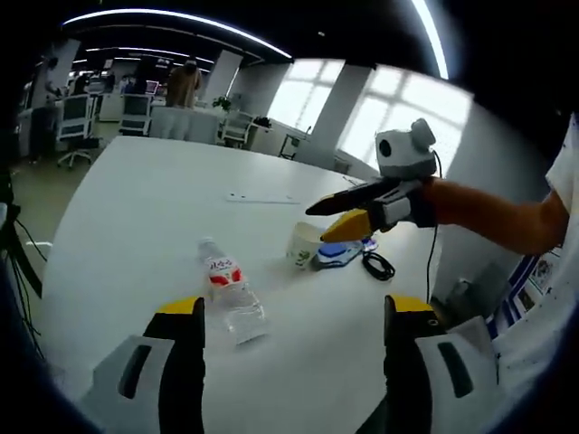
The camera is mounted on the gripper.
What is the longest dimension of the white paper cup? (in inches)
3.6 in.
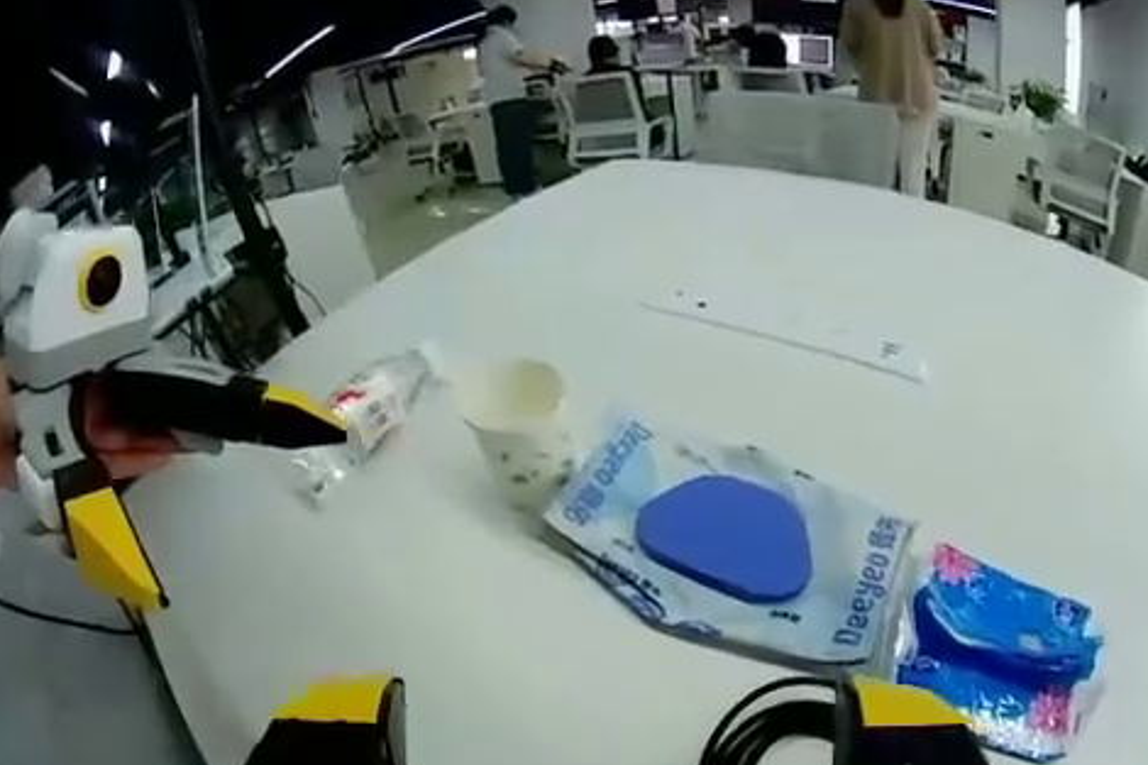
What is the longest dimension of the cup? (in inches)
4.1 in.
